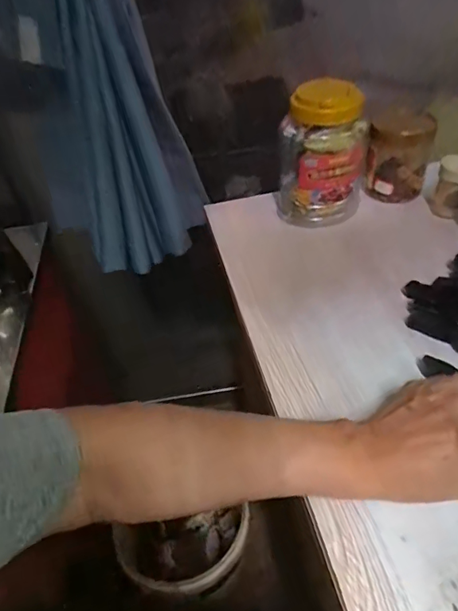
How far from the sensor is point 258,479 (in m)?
0.332

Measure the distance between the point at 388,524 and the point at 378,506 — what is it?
1.4 cm

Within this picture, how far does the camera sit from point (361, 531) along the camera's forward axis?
1.134ft

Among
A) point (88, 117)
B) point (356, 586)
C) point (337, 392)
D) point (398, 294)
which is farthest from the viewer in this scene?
point (88, 117)

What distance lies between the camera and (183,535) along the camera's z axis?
1.015m

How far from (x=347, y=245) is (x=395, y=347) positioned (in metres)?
0.168

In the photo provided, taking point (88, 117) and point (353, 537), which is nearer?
point (353, 537)

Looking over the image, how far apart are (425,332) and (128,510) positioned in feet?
1.115

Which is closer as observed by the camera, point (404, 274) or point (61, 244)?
point (404, 274)

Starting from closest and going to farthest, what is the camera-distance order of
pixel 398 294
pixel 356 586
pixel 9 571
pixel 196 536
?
pixel 356 586 < pixel 398 294 < pixel 9 571 < pixel 196 536

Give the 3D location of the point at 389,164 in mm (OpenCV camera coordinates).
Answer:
(233, -204, 662)

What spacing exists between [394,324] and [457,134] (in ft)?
3.064

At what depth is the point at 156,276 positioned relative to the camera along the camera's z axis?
822 mm

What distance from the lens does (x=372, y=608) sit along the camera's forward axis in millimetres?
309

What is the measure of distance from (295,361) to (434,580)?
0.225 m

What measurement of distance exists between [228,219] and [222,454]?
18.10 inches

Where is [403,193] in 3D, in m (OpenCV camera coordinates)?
(0.249, -0.160, 0.653)

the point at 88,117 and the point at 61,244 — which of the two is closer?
the point at 88,117

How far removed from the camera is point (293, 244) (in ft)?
2.071

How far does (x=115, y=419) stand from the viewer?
0.341m

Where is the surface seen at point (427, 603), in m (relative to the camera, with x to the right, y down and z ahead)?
(0.135, 0.202, 0.308)

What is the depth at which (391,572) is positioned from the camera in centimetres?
32.4

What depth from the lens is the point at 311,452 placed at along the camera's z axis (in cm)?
33.7
